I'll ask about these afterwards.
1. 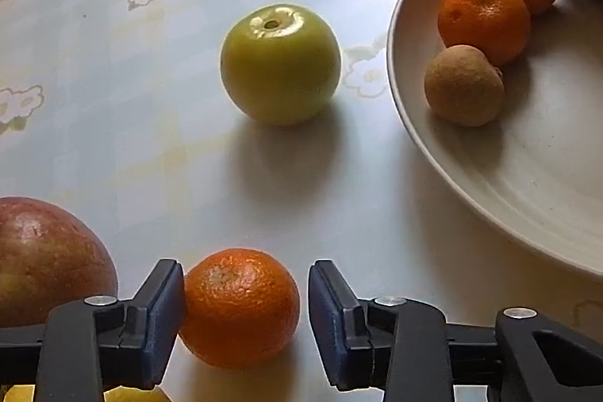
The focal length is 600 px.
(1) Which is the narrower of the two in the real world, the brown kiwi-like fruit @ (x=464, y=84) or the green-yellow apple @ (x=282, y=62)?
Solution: The brown kiwi-like fruit.
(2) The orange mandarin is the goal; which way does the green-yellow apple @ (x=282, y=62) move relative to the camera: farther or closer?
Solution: Closer.
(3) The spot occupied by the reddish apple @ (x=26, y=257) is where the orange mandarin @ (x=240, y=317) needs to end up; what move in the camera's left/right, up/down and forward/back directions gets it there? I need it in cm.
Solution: Left 6.4 cm, then up 0.8 cm, then forward 2.8 cm.
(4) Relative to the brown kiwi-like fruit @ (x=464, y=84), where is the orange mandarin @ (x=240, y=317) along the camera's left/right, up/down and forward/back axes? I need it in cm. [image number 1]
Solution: Left 7.6 cm, then down 6.2 cm, then back 5.5 cm.
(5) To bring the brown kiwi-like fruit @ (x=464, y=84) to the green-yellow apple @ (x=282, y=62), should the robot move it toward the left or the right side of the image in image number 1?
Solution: Left.
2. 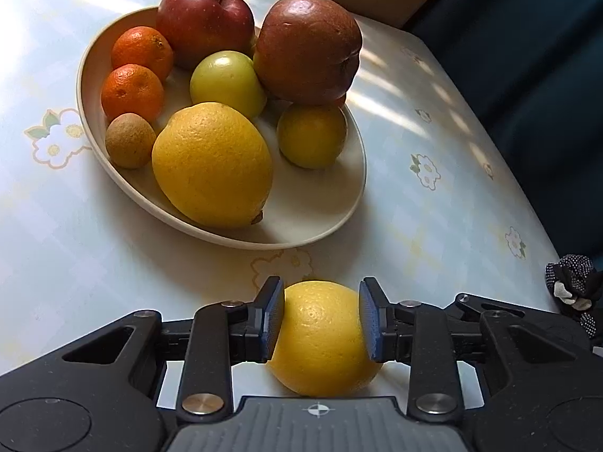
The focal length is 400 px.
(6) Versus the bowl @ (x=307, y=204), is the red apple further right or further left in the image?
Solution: Left.
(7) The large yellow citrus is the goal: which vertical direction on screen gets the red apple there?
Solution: Down.
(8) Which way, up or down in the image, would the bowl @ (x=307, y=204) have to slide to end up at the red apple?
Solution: Up.
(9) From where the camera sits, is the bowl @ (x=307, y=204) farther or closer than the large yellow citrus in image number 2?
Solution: Farther.
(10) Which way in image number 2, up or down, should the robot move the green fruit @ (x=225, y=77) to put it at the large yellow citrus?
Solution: Down.
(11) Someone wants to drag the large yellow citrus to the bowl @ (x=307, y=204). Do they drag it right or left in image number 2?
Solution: Right.
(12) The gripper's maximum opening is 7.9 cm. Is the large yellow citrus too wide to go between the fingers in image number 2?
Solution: No.
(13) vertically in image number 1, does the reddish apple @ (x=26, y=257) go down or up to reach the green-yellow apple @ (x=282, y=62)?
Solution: Up.
